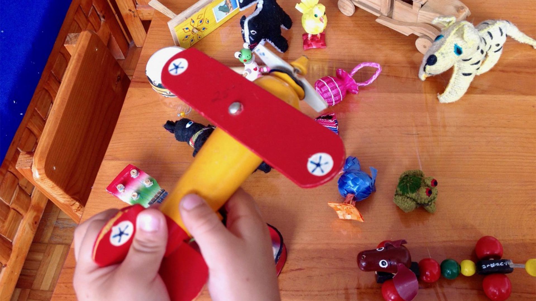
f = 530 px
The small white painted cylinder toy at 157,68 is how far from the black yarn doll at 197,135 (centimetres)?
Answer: 12.0 centimeters
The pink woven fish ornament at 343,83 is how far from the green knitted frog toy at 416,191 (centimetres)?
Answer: 17.6 centimeters
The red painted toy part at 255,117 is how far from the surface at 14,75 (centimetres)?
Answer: 53.5 centimeters
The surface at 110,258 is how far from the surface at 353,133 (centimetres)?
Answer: 34.6 centimeters
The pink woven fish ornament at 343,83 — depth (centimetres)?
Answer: 68.2 centimeters
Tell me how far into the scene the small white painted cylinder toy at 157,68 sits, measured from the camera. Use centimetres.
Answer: 68.8 centimeters
